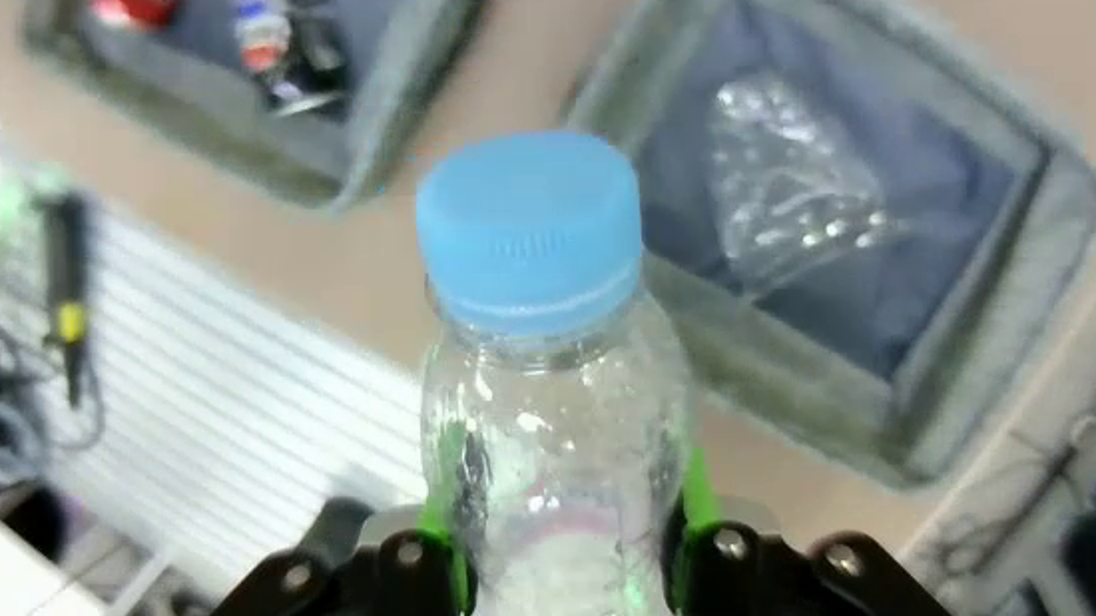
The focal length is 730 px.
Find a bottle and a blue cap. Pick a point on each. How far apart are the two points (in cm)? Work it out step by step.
Bottle: pixel (558, 415), depth ≈ 10.3 cm
Blue cap: pixel (527, 218), depth ≈ 9.1 cm
Offset across the image ≈ 2.7 cm
Depth offset = 10.3 - 9.1 = 1.2 cm
Straight-line distance = sqrt(offset across the image^2 + depth offset^2) = sqrt(2.7^2 + 1.2^2) = 3.0 cm
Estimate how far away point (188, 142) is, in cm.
40.6
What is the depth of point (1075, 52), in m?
0.337
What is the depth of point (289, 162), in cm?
45.2
